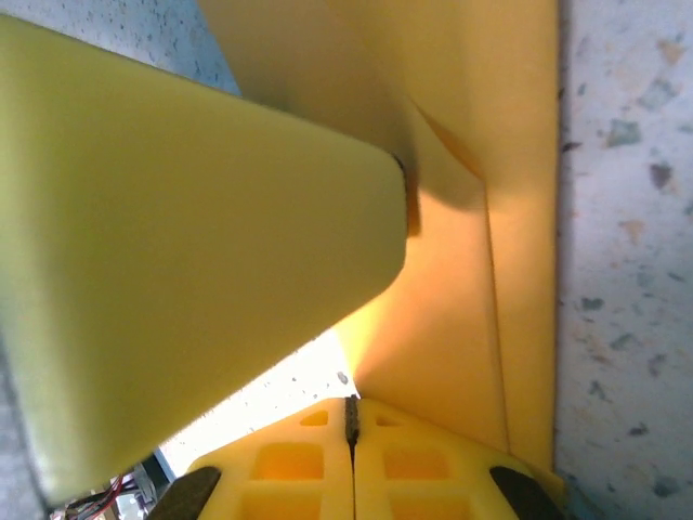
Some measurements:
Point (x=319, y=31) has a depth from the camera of 7 centimeters.
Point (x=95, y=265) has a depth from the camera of 3 centimeters.
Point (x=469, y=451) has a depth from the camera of 7 centimeters.
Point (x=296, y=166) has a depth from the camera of 4 centimeters.
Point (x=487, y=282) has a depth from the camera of 6 centimeters.
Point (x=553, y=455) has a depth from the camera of 6 centimeters.
